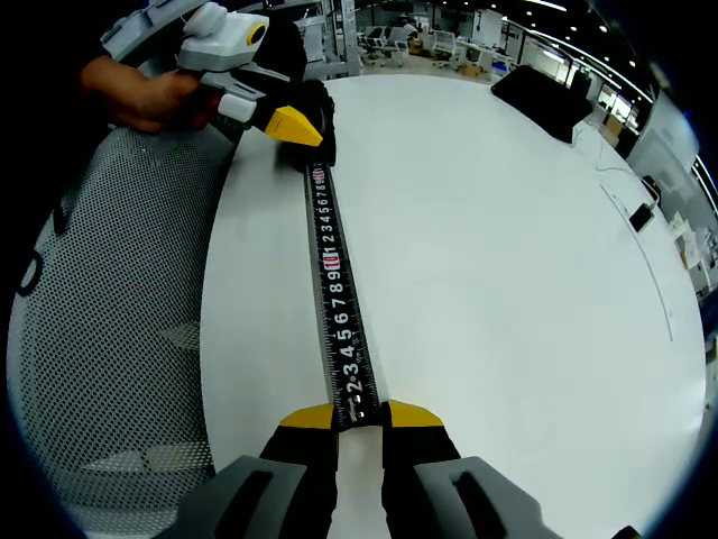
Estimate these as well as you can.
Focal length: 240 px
<question>Estimate the distance that separates the surface at [275, 373] and the surface at [177, 268]. (in cm)</question>
<answer>14.5 cm.</answer>
<question>Estimate the distance that separates the surface at [524, 249] and the surface at [370, 410]. (in cm)</question>
<answer>17.3 cm.</answer>
<question>Estimate the distance that separates the surface at [270, 271] and the surface at [272, 147]. (in cm)</question>
<answer>19.1 cm.</answer>
<question>please estimate depth for the surface at [524, 249]
(in cm)</question>
<answer>16.6 cm.</answer>
<question>Which is the far one, the surface at [370, 410] or the surface at [177, 268]?</question>
<answer>The surface at [177, 268].</answer>
